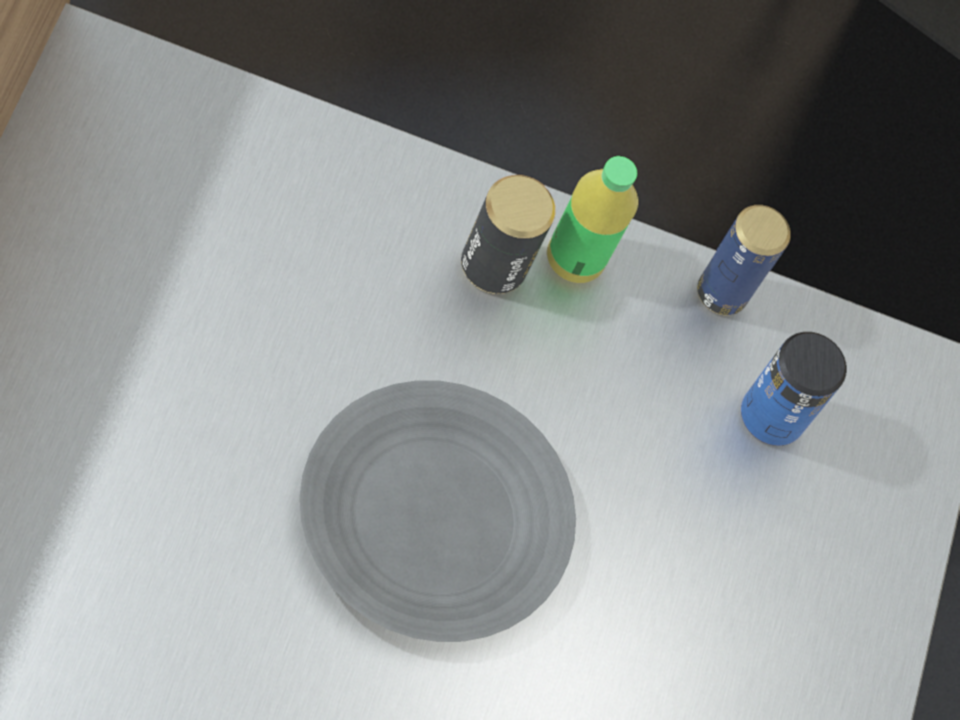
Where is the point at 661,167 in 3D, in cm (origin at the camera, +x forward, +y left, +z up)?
(329.1, -24.9, 26.4)

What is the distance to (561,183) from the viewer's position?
3.246 metres

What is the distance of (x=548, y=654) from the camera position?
215.7cm

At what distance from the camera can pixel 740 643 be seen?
2.201m

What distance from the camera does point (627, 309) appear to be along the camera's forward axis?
2.329m

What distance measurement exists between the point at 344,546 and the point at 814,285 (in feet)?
4.196

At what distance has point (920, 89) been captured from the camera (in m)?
3.442

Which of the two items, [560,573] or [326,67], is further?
[326,67]

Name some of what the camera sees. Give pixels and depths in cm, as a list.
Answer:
- can [743,260]: 225.0 cm
- bottle [594,222]: 222.7 cm

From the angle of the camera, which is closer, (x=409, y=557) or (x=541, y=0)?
(x=409, y=557)

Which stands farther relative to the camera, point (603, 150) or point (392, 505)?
point (603, 150)

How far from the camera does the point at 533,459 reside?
221.9cm

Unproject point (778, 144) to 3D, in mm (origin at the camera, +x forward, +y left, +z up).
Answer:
(3348, -416, 300)

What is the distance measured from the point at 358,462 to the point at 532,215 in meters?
0.277

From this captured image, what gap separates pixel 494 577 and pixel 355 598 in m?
0.135

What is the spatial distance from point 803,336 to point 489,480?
31.8 cm

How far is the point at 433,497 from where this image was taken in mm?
2196

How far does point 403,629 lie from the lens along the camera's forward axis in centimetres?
211.3
